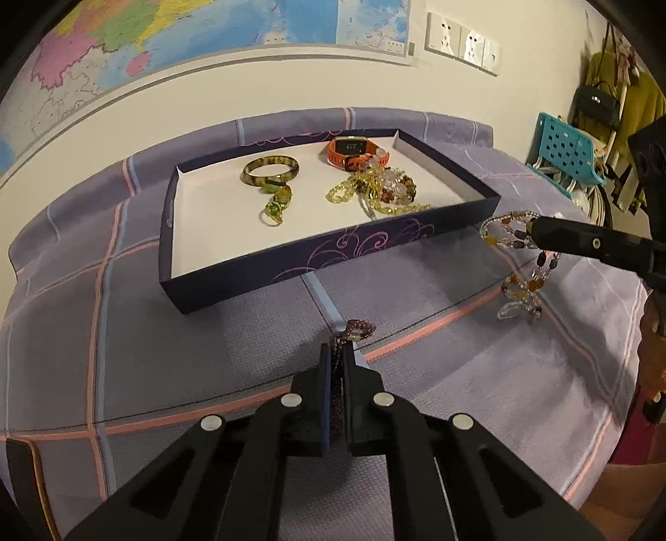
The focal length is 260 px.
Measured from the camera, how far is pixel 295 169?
245mm

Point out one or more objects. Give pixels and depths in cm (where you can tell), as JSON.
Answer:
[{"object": "dark purple beaded bracelet", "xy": [357, 329]}, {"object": "green bangle", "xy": [270, 171]}, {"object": "dark blue tray", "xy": [291, 266], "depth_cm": 15.9}, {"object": "turquoise chair", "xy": [566, 150]}, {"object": "orange watch", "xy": [354, 150], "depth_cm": 29.1}, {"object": "purple checked cloth", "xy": [166, 353], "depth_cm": 12.6}]

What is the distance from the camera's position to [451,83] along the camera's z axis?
0.356 metres

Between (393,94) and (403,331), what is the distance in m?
0.427

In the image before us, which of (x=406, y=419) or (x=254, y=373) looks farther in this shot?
(x=254, y=373)

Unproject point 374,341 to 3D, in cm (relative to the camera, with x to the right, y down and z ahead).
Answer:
(2.3, 3.0, 14.2)

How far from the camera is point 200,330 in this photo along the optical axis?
13.9 centimetres

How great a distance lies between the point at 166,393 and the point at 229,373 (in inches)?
1.64

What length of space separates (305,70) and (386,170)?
0.717ft

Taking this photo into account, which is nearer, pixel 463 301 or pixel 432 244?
pixel 463 301

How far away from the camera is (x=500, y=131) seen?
1.646ft

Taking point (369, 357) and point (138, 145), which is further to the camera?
point (138, 145)

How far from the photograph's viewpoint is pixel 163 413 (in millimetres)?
104

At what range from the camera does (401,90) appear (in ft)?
1.142

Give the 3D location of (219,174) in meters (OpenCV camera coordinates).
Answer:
(-0.131, -0.129, 0.250)

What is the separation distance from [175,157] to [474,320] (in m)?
0.387

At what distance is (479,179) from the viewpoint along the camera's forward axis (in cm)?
22.7

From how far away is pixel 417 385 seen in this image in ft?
0.413
